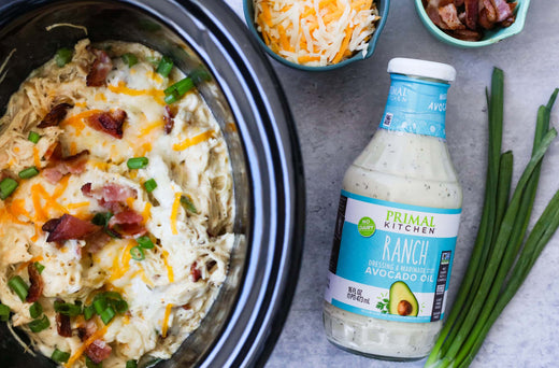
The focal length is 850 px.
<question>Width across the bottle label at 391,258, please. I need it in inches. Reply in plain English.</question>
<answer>3.0 inches</answer>
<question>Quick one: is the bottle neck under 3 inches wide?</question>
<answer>yep</answer>
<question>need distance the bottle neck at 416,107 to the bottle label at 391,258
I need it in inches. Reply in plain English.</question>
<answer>That's roughly 3.9 inches.</answer>
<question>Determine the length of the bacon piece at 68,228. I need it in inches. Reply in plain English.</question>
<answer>That's around 1.4 inches.</answer>
